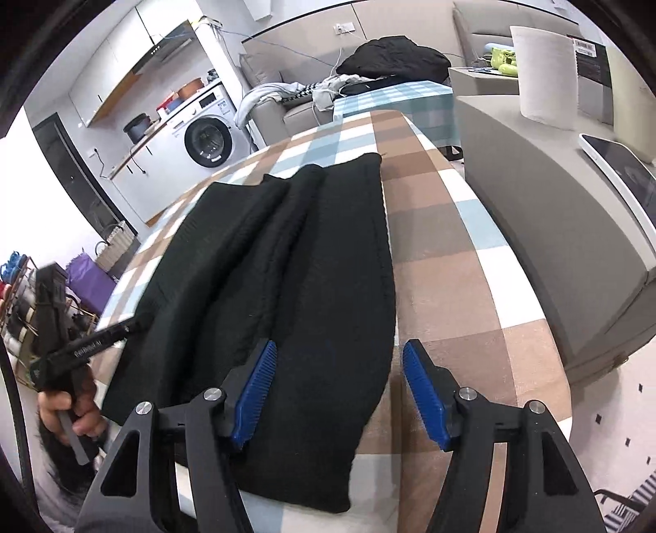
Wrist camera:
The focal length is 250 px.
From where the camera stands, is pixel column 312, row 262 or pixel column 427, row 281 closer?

pixel column 427, row 281

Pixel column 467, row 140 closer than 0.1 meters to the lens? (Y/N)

N.

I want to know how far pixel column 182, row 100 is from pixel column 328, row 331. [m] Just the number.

2.700

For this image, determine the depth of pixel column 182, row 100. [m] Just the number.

1.559

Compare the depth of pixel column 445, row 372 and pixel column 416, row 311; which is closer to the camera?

pixel column 445, row 372

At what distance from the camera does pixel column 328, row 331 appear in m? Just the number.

0.166

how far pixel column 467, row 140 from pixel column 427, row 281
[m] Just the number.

0.321

